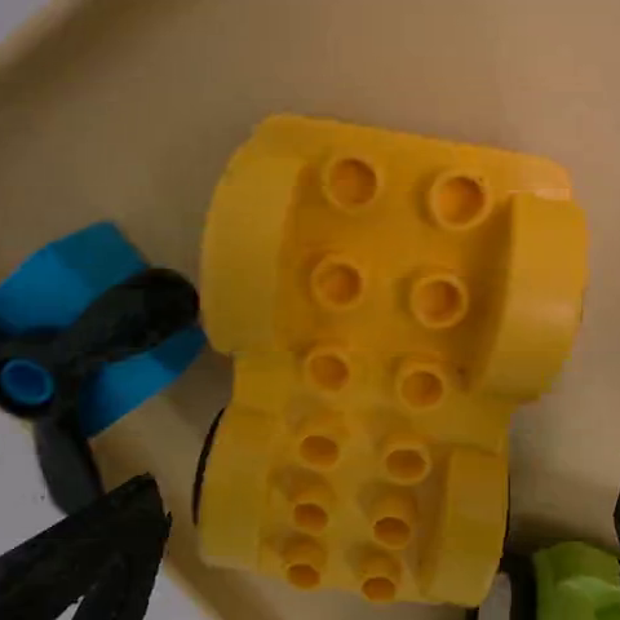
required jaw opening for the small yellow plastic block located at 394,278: 5.5 cm.
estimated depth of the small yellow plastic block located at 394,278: 8.1 cm.
